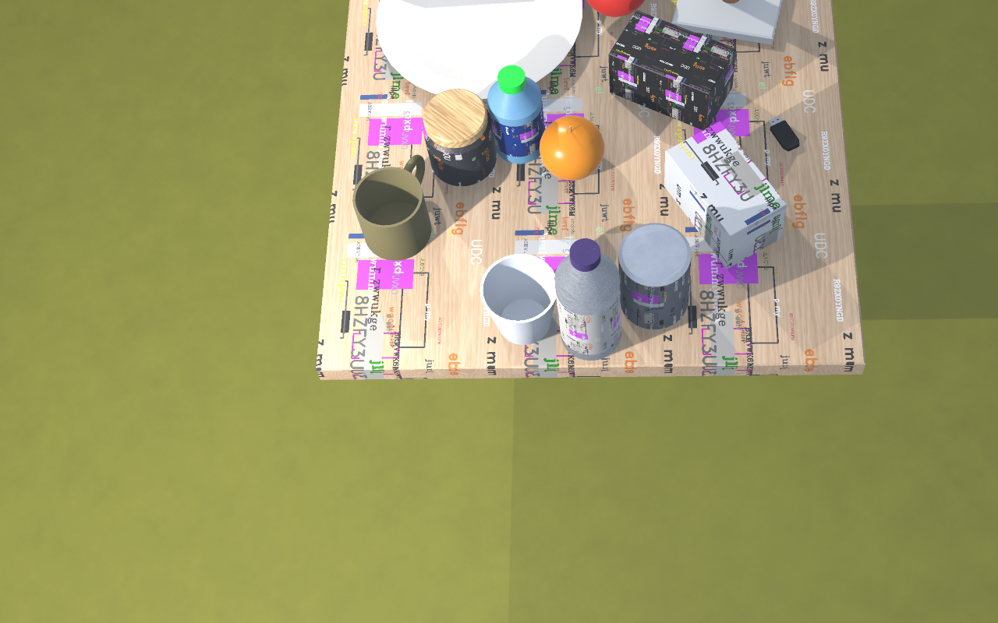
the bottle at pixel column 516, row 115-to-point column 203, row 150 depth gap = 1.02 metres
distance camera to the plug at pixel column 783, row 134 = 1.65 metres
real distance point column 565, row 600 to the can at pixel column 654, row 276 = 0.86 metres
